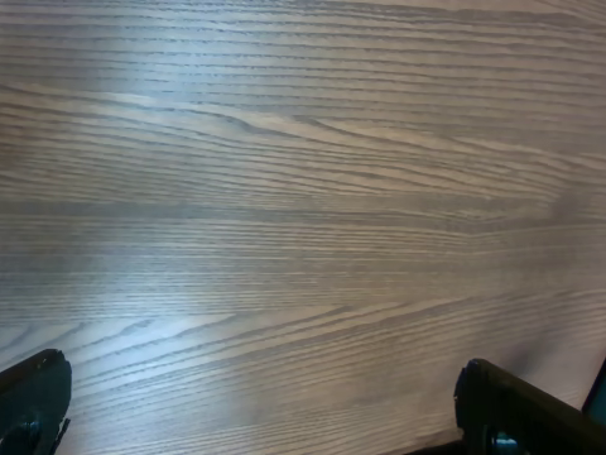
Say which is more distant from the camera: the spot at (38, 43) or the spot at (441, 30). the spot at (441, 30)
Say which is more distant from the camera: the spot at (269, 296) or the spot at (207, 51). the spot at (269, 296)
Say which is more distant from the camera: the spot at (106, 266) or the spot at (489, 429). the spot at (106, 266)
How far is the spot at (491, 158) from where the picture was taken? about 41.0 cm
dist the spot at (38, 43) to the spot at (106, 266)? about 14.7 cm
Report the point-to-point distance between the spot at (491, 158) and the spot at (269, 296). about 25.1 cm
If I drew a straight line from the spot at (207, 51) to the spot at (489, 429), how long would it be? about 26.2 cm
